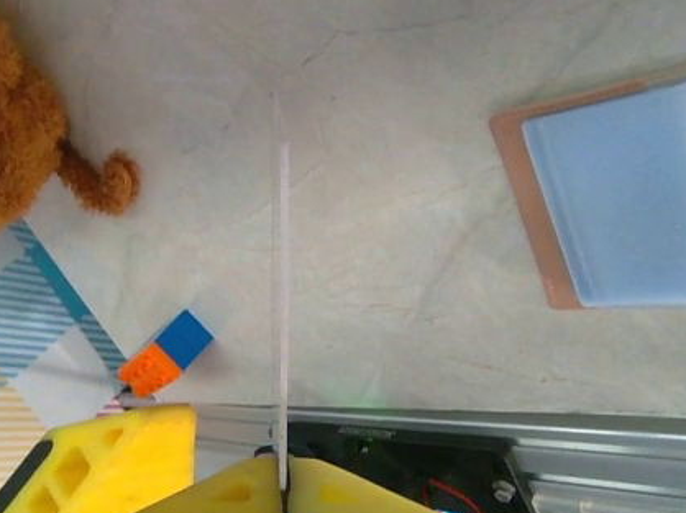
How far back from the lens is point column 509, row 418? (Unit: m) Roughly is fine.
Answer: approximately 0.39 metres
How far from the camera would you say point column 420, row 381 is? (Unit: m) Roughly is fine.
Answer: approximately 0.41 metres
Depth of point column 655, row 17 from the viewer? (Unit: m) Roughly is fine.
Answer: approximately 0.24 metres
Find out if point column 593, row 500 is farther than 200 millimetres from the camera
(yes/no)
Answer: yes
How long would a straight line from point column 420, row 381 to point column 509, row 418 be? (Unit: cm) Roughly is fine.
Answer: approximately 5 centimetres
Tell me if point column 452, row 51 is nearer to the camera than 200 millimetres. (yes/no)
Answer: no
